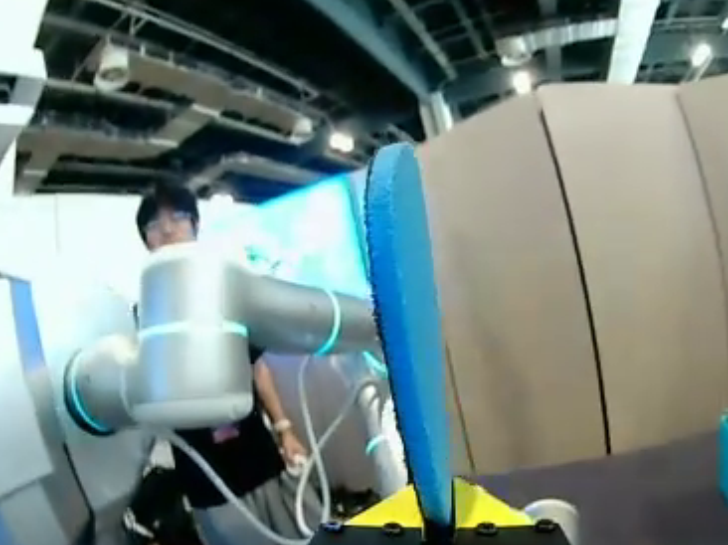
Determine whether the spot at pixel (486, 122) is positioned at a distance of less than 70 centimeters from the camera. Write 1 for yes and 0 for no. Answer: 0
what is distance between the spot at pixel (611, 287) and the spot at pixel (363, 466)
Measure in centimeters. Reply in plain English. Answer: Around 174 centimeters.
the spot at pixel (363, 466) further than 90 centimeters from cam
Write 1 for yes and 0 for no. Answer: 1
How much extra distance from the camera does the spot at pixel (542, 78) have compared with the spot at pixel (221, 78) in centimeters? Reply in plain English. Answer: It's 81 centimeters farther away.
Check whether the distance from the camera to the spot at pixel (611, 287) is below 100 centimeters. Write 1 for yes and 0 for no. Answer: 0
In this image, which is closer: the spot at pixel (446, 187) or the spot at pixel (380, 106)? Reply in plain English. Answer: Looks like the spot at pixel (446, 187).
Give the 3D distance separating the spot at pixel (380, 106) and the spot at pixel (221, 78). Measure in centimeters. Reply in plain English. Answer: ~252 centimeters
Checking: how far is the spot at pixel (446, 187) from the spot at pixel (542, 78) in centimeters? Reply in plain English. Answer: That's roughly 457 centimeters.
